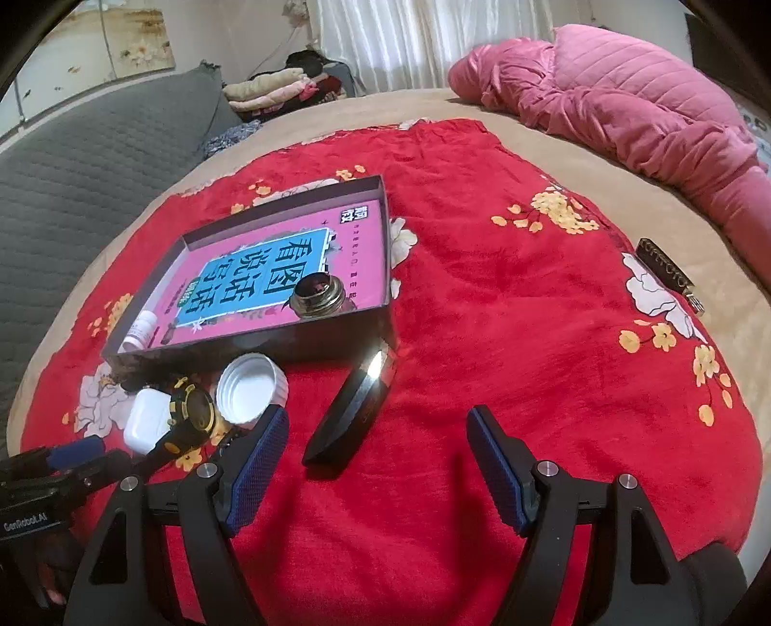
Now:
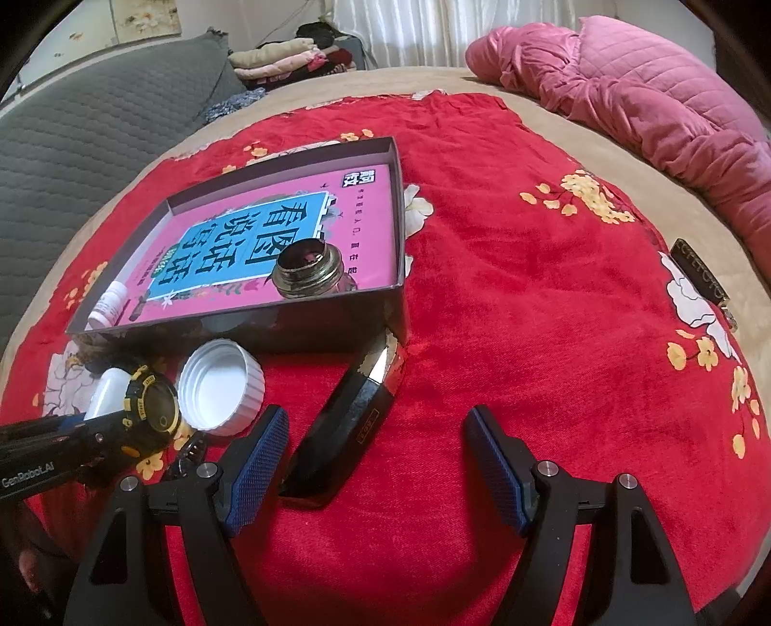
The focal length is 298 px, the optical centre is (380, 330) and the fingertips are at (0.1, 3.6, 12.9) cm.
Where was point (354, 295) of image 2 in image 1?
[353, 314]
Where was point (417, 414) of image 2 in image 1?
[406, 399]
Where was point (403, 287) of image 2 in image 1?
[391, 305]
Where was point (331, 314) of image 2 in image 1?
[336, 328]
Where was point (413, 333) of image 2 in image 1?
[401, 340]
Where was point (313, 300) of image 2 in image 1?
[322, 319]
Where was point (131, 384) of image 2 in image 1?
[175, 391]
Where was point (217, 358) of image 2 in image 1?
[248, 368]
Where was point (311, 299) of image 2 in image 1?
[321, 318]
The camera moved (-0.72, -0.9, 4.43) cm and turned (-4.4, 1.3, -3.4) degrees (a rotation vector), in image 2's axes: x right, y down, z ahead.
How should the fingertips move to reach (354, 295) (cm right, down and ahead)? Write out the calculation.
Match in image 1: (353, 314)
Lens distortion: small
Corrected for the turn = (353, 314) rotated by (4.4, -1.3, 3.4) degrees = (348, 289)
Disparity in x = 348 - 354 = -6 px, too small to triangulate
Depth ≈ 12.0 cm
Right of the camera = (x - centre x) × depth / focal length = (354 - 380) × 12.0 / 298 = -1.0 cm
Down from the camera = (y - centre y) × depth / focal length = (295 - 330) × 12.0 / 298 = -1.4 cm
Offset = (right, down, depth) - fingertips = (-1.0, -1.4, 12.0) - (0.1, 3.6, 12.9) = (-1.1, -5.0, -0.9) cm
Between the fingers? no
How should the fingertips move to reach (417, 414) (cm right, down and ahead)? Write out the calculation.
Match in image 1: (406, 399)
Lens distortion: small
Corrected for the turn = (406, 399) rotated by (4.4, -1.3, 3.4) degrees = (395, 376)
Disparity in y = 376 - 414 = -38 px
Pixels from centre = 376 - 330 = 46 px
Depth = (focal length × move down - pixels from centre × move ahead) / disparity = (298 × (-0.9) - 46 × 4.43) / (-38) = (-268.2 - 203.78) / (-38) = -471.98 / (-38) = 12.4 cm
Right of the camera = (x - centre x) × depth / focal length = (417 - 380) × 12.4 / 298 = 1.5 cm
Down from the camera = (y - centre y) × depth / focal length = (414 - 330) × 12.4 / 298 = 3.5 cm
Offset = (right, down, depth) - fingertips = (1.5, 3.5, 12.4) - (0.1, 3.6, 12.9) = (1.4, -0.1, -0.5) cm
Between the fingers? yes
